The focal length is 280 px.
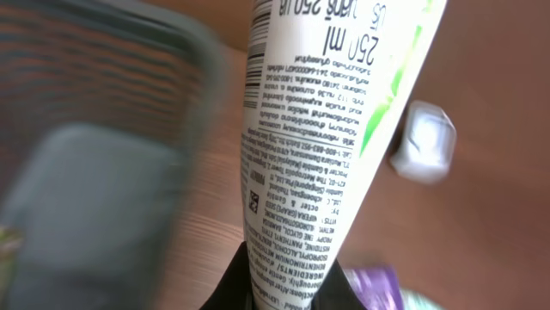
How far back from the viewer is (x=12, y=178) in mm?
392

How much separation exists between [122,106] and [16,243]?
10.34 inches

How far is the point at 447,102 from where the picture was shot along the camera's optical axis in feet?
2.07

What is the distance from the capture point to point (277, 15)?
61 millimetres

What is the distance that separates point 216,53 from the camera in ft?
2.01

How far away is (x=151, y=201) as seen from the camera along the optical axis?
43.5 cm

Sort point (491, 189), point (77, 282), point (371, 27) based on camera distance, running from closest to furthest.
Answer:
point (371, 27), point (77, 282), point (491, 189)

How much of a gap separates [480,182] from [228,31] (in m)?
0.68

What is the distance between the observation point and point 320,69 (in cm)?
5.7

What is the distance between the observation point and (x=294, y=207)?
6.1 cm

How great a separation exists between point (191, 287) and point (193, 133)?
0.27 metres

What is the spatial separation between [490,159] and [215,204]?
66.5cm

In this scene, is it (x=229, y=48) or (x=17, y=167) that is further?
(x=229, y=48)

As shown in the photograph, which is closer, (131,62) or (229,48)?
(131,62)

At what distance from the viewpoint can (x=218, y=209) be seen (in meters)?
0.48

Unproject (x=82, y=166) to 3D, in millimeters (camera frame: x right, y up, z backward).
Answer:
(-301, -16, -431)

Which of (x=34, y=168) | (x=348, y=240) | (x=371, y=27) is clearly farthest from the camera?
(x=348, y=240)

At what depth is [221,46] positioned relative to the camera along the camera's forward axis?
2.049ft

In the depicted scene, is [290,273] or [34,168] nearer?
[290,273]

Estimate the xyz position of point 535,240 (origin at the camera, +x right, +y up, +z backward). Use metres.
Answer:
(0.576, -0.187, -0.614)

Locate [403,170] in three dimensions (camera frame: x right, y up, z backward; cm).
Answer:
(27.4, -3.0, -60.0)

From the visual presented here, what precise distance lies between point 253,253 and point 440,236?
2.019 ft

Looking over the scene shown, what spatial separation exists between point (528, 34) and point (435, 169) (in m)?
0.28
